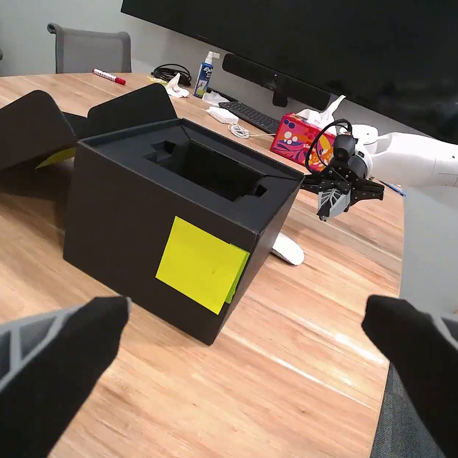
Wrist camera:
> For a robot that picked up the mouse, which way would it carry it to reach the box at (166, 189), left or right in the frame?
left
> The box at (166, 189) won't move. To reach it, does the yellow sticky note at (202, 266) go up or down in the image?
up
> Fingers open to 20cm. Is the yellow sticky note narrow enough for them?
yep
